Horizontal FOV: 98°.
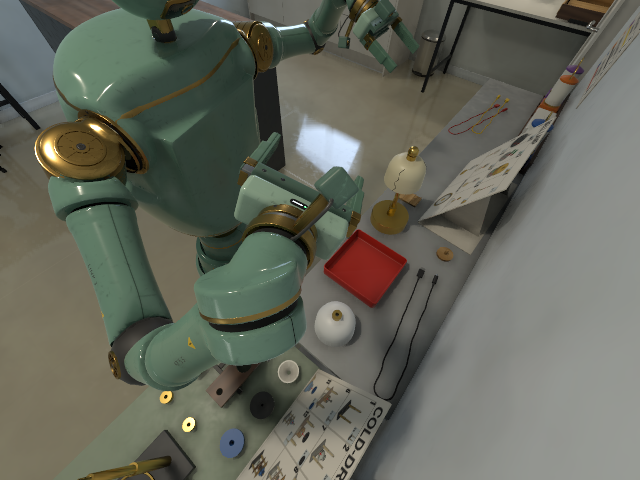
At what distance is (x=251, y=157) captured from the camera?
0.998 ft

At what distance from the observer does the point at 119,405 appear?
1290mm

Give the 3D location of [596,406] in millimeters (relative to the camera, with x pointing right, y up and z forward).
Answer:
(170, -102, 171)

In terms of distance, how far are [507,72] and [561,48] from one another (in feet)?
1.40

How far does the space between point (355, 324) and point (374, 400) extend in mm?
255

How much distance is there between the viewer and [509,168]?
30.07 inches

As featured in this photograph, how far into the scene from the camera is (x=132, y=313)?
0.39m

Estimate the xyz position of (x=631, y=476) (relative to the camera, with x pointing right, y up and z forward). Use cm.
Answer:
(14.7, -11.1, 13.1)

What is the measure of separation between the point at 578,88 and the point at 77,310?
2760 millimetres

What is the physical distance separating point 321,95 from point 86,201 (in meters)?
2.84

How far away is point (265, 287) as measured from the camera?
0.18 meters

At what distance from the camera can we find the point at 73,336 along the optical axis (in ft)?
4.78

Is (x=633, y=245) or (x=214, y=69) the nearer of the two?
(x=633, y=245)

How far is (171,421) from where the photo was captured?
2.179 ft

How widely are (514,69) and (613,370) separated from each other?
3.61 metres

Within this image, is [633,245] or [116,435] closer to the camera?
[633,245]

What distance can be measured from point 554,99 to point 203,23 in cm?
146.4

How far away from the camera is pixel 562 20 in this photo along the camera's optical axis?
198.1 centimetres

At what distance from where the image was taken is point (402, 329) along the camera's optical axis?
74.1 cm

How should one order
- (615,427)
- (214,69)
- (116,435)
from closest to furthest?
(615,427)
(214,69)
(116,435)

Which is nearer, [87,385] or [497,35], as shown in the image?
[87,385]

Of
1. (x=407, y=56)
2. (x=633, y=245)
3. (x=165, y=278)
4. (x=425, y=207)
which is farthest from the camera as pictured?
(x=407, y=56)

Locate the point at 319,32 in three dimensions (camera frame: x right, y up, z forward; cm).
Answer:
(-0.1, 61.9, 82.8)
